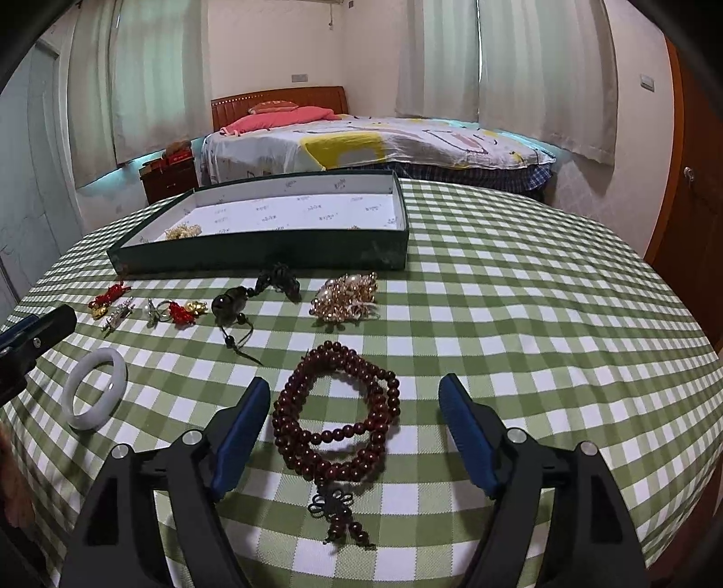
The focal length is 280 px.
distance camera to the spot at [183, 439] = 2.6 in
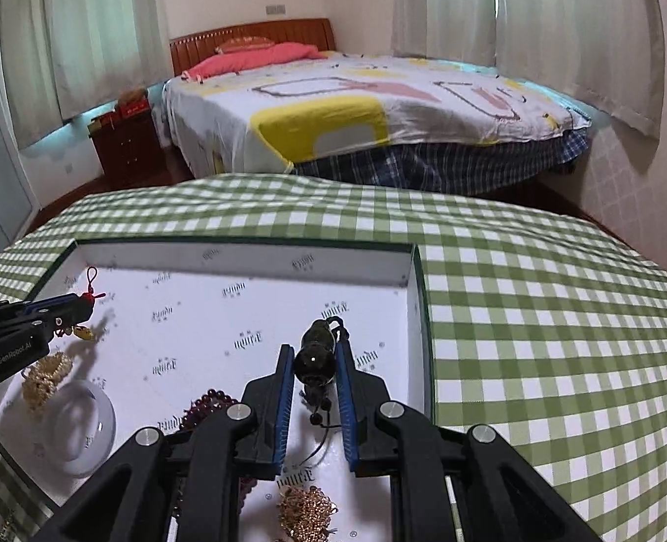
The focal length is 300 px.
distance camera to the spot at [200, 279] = 8.8 in
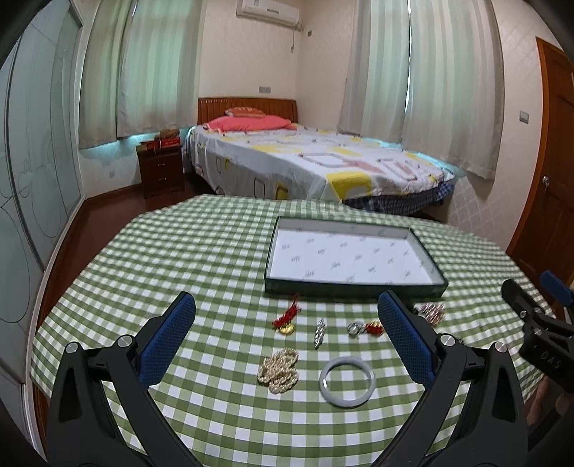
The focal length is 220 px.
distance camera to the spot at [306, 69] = 91.9 in
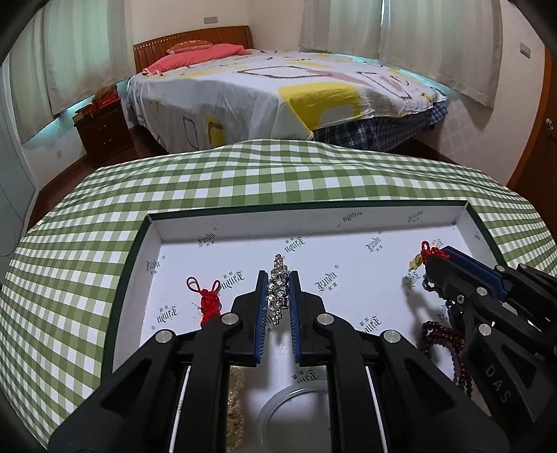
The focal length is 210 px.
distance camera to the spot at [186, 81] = 19.3 in
